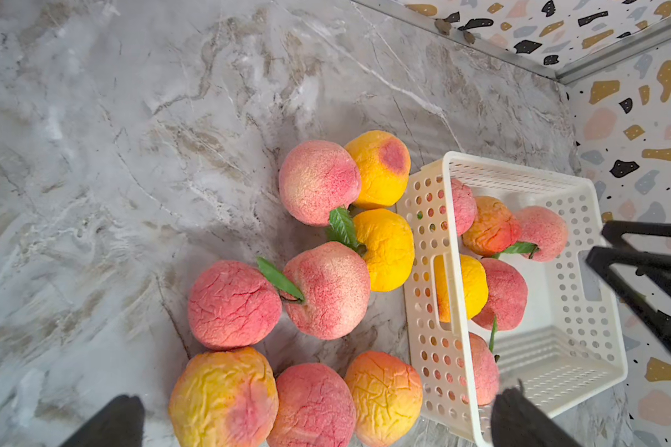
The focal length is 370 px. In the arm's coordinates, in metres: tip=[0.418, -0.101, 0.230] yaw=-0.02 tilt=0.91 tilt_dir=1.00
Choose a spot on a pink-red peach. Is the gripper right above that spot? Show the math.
Pink-red peach: at (310, 434)
Spot straight below the gripper: (151, 347)
Gap right in the picture ~ 0.098 m
Gap up in the picture ~ -0.055 m
Picture right, in the arm's axes = (cos(yaw), sin(yaw)) = (cos(-0.02), sin(-0.02)) = (1.000, -0.020)
Picture up, in the arm's axes = (-sin(yaw), cos(yaw)) = (0.020, 1.000)
Move = gap right * picture right + gap up * picture up = 0.098 * (1.000, -0.020) + (-0.055) * (0.020, 1.000) = (0.097, -0.057) m
Target = tip + move = (0.418, -0.101) + (0.097, -0.057) = (0.515, -0.158) m
Distance to move = sqrt(0.097**2 + (-0.057)**2) = 0.113 m
Lined up (within 0.02 m)? 0.113 >= 0.02, so no
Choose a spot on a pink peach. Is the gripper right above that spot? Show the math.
Pink peach: at (318, 171)
Spot straight below the gripper: (151, 347)
Gap right in the picture ~ 0.100 m
Gap up in the picture ~ 0.123 m
Picture right, in the arm's axes = (cos(yaw), sin(yaw)) = (cos(-0.02), sin(-0.02)) = (1.000, -0.020)
Picture up, in the arm's axes = (-sin(yaw), cos(yaw)) = (0.020, 1.000)
Move = gap right * picture right + gap up * picture up = 0.100 * (1.000, -0.020) + 0.123 * (0.020, 1.000) = (0.102, 0.121) m
Target = tip + move = (0.418, -0.101) + (0.102, 0.121) = (0.520, 0.020) m
Distance to move = sqrt(0.102**2 + 0.121**2) = 0.158 m
Lined up (within 0.02 m)? 0.158 >= 0.02, so no
